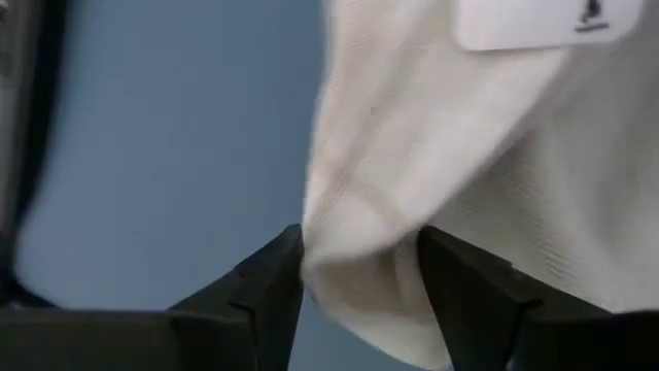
**Would point <192, 75> be more than 260 millimeters from the camera in this shot? Yes or no?**
No

**Please compute the straight-line distance between point <389, 136> and point <140, 233>. Give it in millimeters. Leave out the unit.**
157

**Which would the camera see as farther away: point <443, 298> or point <140, 233>?**
point <140, 233>

**What's nearer the camera in this picture, point <158, 142> or point <389, 136>?**
point <389, 136>

**Any idea how far point <158, 142> is from point <368, 94> in millimeters? Leave out the unit.**
122

**Based on this photo, what's the distance between point <387, 260> and point <443, 298> in millimeters? Leave out the unit.**
31

**From where this photo was taken, how far away is point <387, 260> in millimeters? Leave out the unit.**
116

